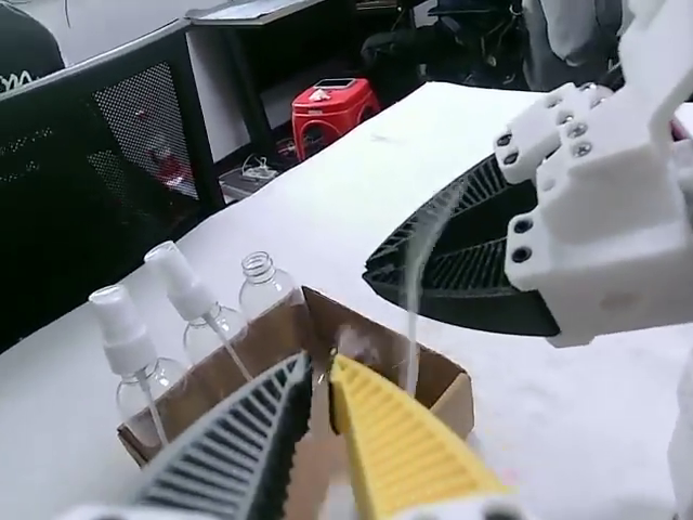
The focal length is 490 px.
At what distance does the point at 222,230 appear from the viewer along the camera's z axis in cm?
57.7

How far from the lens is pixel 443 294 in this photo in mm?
152

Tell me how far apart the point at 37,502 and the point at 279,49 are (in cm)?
213.0

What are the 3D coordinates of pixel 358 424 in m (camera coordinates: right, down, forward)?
(0.002, 0.036, 0.107)

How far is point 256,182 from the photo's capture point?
86.08 inches

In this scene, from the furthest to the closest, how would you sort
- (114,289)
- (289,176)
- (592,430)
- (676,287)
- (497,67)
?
(497,67)
(289,176)
(592,430)
(114,289)
(676,287)

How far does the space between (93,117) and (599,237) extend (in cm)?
56.8

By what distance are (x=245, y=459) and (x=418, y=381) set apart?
25.8 centimetres

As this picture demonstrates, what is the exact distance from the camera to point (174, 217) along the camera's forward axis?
0.69 m

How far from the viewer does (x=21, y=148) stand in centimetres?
51.5

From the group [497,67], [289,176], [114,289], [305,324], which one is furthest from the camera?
[497,67]

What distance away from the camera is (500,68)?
71.65 inches

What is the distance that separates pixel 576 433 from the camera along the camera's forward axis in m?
0.30

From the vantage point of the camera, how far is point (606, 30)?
155.8 centimetres

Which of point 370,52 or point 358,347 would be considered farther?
point 370,52

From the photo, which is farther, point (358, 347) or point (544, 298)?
point (358, 347)

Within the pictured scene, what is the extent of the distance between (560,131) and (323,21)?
2320 millimetres

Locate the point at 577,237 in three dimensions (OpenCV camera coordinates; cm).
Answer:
(6.0, -0.6, 12.9)

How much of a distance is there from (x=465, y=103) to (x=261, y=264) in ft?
1.72

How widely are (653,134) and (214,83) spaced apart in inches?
91.81

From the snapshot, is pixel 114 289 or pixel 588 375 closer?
pixel 114 289

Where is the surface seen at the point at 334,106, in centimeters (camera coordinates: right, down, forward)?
(-5.1, -54.7, 173.0)

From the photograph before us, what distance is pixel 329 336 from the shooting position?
1.227ft
